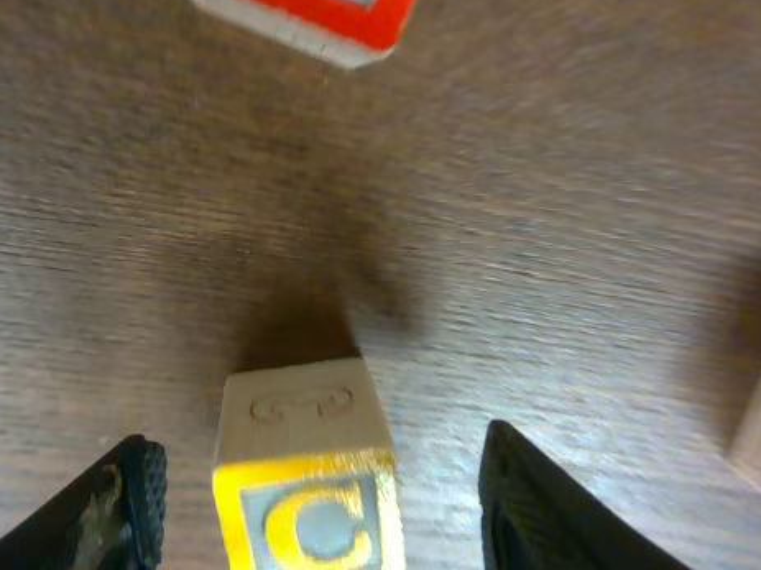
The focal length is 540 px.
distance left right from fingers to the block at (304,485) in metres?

right by 0.001

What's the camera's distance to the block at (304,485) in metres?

0.086

